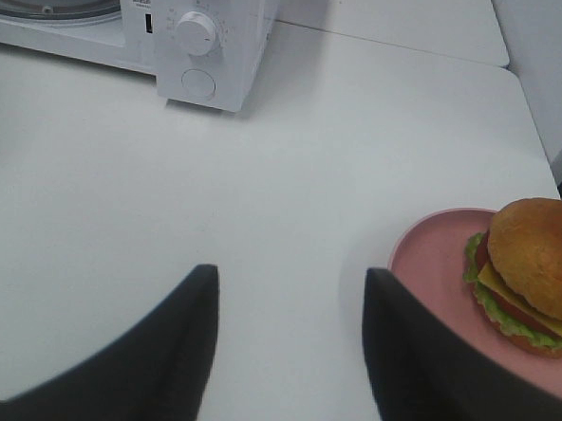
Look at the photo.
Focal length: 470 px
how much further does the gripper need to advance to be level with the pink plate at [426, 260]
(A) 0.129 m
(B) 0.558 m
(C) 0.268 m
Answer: C
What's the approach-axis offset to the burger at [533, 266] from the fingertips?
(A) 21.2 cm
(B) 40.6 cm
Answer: A
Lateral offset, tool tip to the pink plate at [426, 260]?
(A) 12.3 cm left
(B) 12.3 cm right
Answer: B
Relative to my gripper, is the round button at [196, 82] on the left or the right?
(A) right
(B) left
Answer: B
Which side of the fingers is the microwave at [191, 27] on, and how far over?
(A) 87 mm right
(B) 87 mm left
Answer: B
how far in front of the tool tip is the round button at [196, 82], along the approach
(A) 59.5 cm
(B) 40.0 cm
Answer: B
